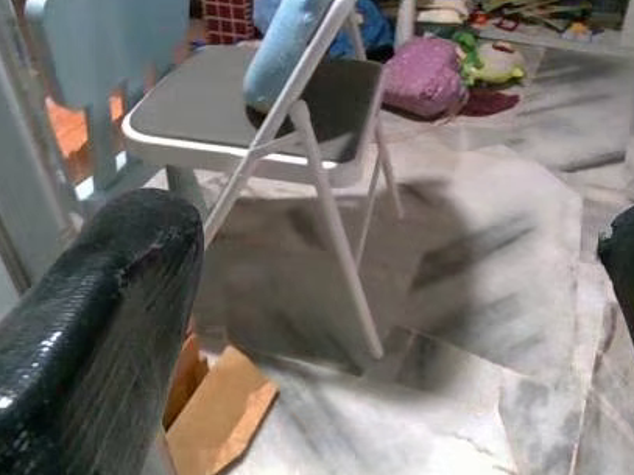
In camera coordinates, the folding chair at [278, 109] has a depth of 80.5 cm.
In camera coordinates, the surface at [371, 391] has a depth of 102.9 cm.
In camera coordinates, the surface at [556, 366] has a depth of 104.8 cm.
